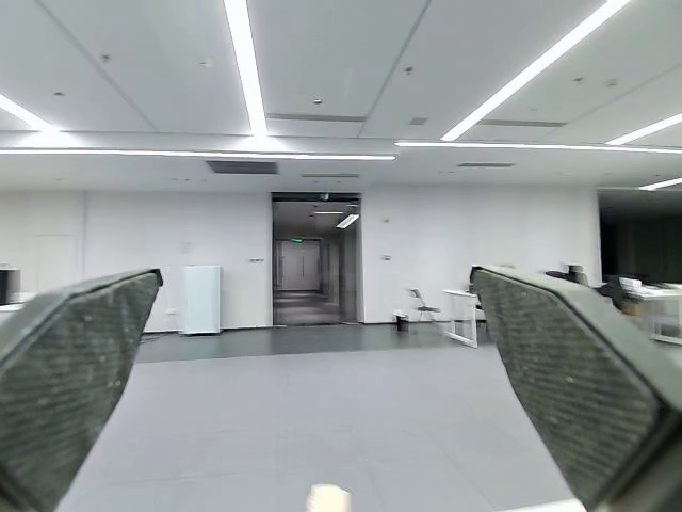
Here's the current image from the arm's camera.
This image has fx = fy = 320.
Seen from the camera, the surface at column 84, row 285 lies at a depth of 7.6 centimetres.
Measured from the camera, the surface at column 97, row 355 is 7.9 centimetres away.
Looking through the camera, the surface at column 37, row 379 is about 6.7 centimetres away.
